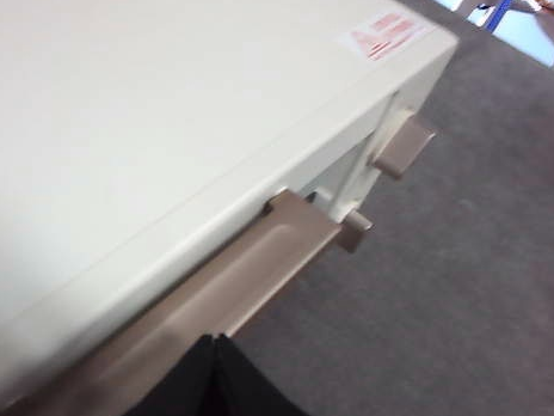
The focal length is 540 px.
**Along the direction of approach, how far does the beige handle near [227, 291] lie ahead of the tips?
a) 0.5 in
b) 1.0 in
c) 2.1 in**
c) 2.1 in

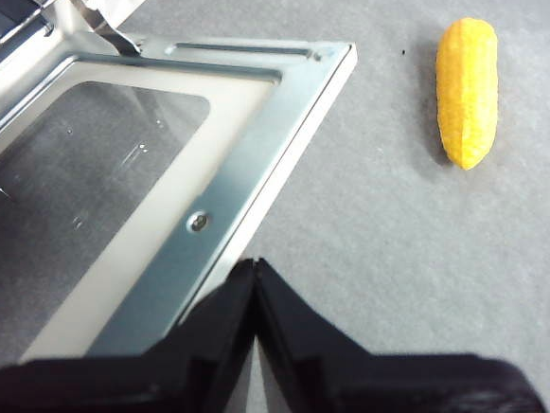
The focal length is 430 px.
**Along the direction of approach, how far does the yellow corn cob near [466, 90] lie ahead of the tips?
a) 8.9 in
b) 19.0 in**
a) 8.9 in

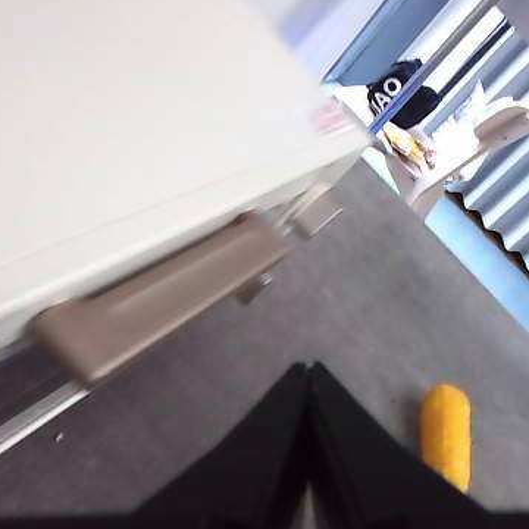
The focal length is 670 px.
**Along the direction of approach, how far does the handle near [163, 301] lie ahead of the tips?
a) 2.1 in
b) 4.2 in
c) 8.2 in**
b) 4.2 in

